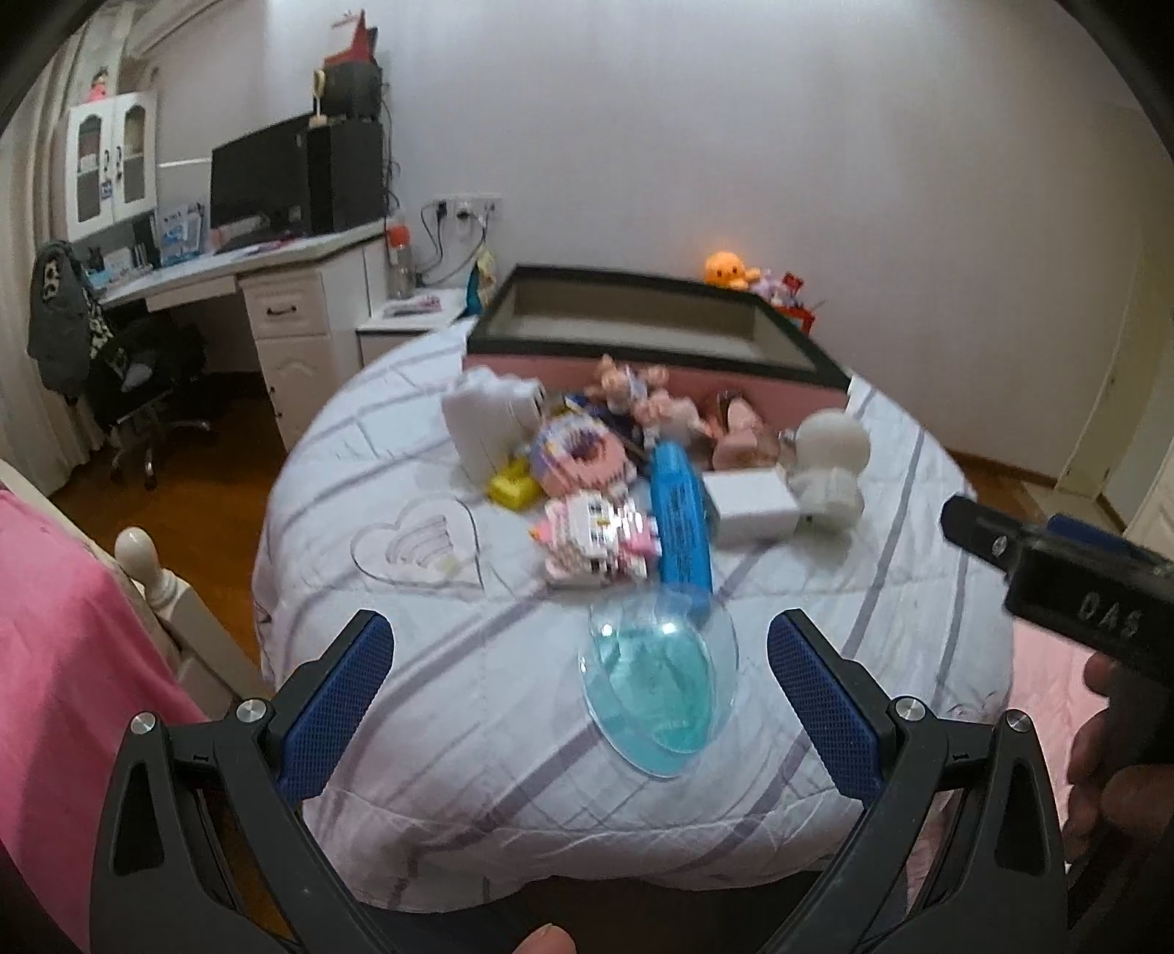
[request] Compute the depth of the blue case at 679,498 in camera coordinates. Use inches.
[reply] It's 8.8 inches away.
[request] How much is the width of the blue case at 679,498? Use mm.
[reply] Close to 24 millimeters.
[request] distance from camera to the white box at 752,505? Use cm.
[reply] 22.8 centimeters or so.
